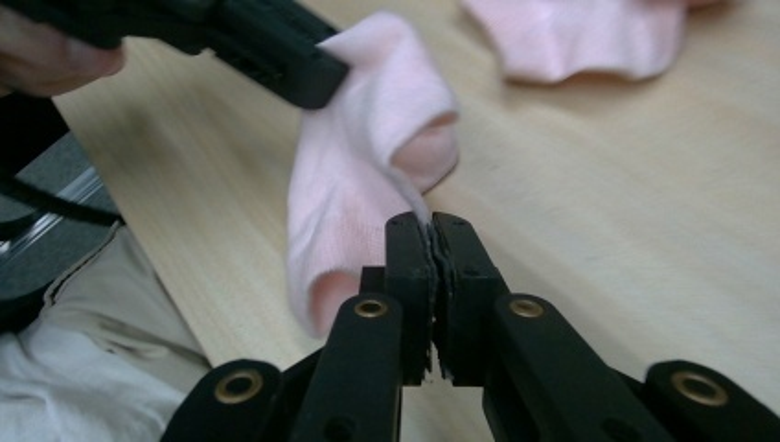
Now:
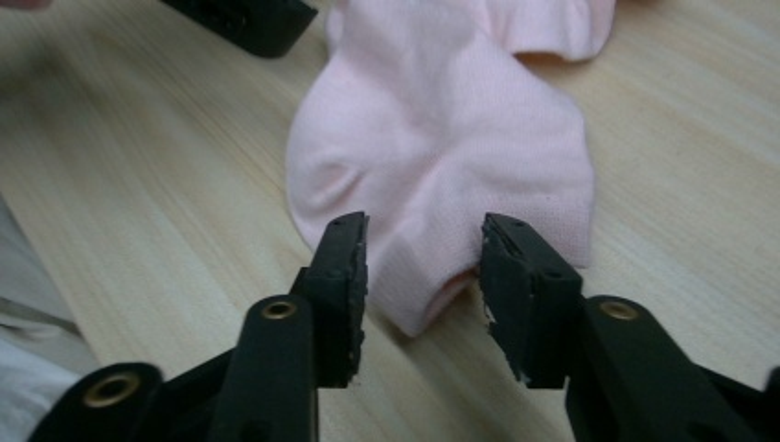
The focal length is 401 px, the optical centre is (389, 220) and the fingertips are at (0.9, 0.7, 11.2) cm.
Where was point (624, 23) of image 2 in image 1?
[699, 34]
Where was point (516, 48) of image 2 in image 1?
[580, 67]
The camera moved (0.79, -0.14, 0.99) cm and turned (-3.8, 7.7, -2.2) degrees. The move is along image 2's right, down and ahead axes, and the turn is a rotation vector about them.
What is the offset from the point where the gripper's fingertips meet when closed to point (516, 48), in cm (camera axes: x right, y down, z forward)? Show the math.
In image 1: (580, 67)
Lens distortion: small, but there's too little parallax to triangulate reliably
Depth ≈ 13.6 cm
Right of the camera = (x − centre x) × depth / focal length = (516 − 389) × 13.6 / 401 = 4.3 cm
Down from the camera = (y − centre y) × depth / focal length = (48 − 220) × 13.6 / 401 = -5.8 cm
Offset = (right, down, depth) − fingertips = (4.3, -5.8, 13.6) − (0.9, 0.7, 11.2) = (3.4, -6.5, 2.4) cm
If I closed now, would that point be between the fingertips? no
